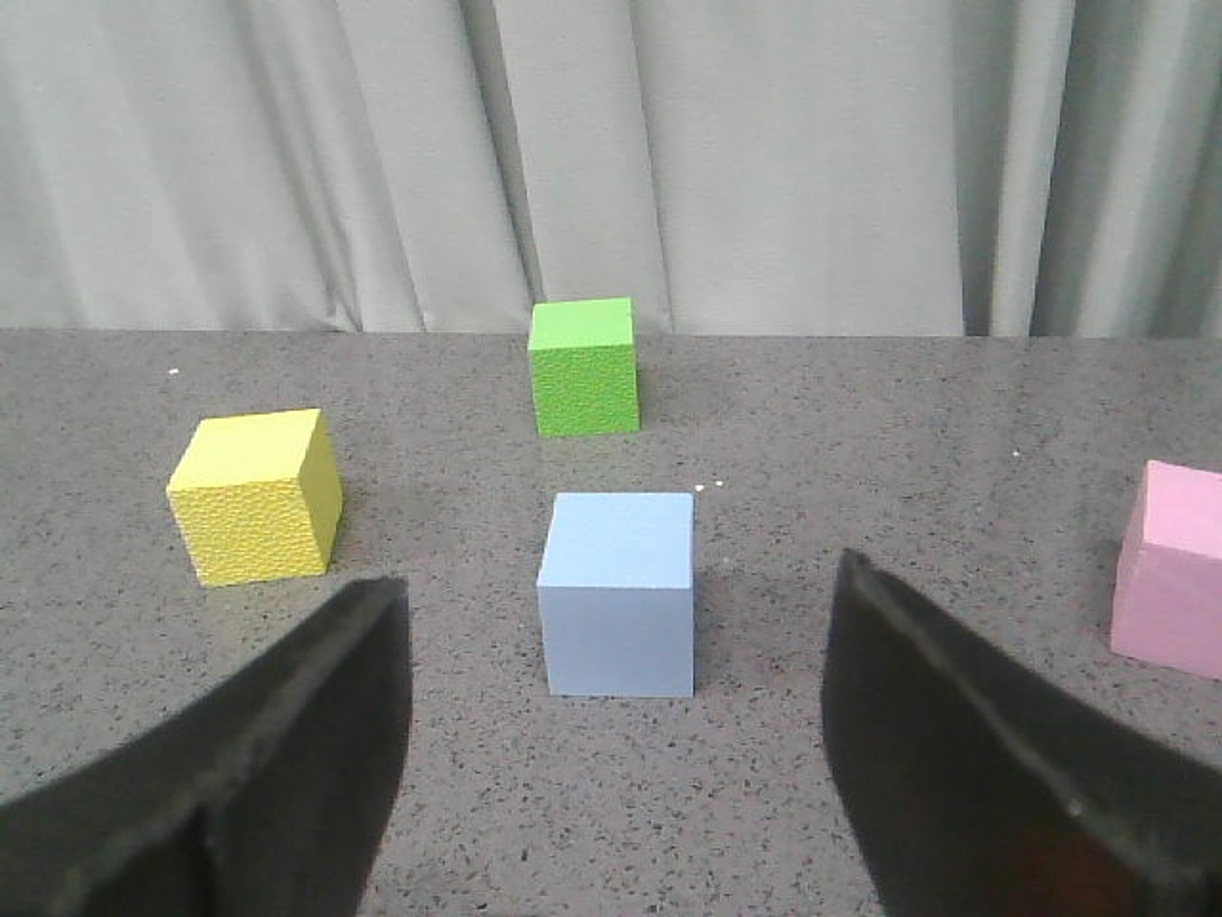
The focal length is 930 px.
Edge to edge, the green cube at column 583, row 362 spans 0.061 m.
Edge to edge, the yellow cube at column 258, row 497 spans 0.087 m.
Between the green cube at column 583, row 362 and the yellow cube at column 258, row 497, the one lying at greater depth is the green cube.
